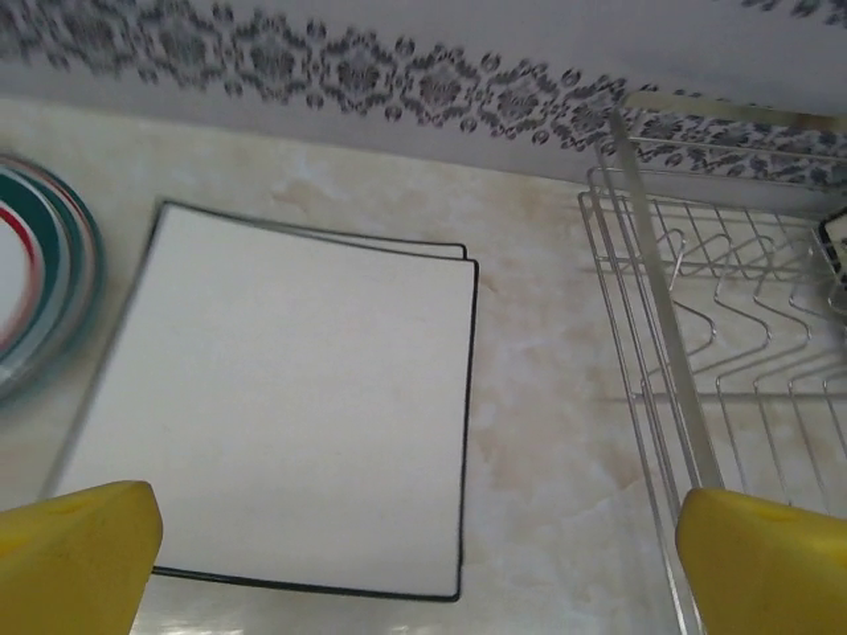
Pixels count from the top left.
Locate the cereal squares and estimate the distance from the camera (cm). not in view
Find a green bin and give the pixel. green bin not found
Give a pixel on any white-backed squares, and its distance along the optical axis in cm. [306, 398], 32.3 centimetres
